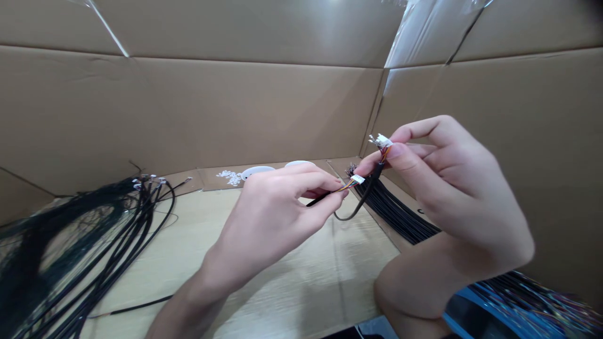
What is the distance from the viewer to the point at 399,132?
0.118 meters

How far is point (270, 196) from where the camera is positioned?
9.8 cm

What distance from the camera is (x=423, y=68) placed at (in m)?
0.393

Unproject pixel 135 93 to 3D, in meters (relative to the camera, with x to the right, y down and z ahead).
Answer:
(-0.463, -0.266, 0.411)

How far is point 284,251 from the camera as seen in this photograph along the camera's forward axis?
0.339ft

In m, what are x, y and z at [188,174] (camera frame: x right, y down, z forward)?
(-0.455, 0.035, 0.586)

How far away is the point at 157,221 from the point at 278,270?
1.151ft

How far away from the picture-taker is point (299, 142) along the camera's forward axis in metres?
0.634

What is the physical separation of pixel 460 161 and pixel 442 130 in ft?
0.095

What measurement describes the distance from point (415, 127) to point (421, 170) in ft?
0.139

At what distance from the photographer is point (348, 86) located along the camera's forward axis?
54.2 cm

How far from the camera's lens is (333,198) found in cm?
14.2

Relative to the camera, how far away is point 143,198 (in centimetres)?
45.0

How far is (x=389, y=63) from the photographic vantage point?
491 mm

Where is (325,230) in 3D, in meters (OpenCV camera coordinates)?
(0.045, 0.210, 0.381)
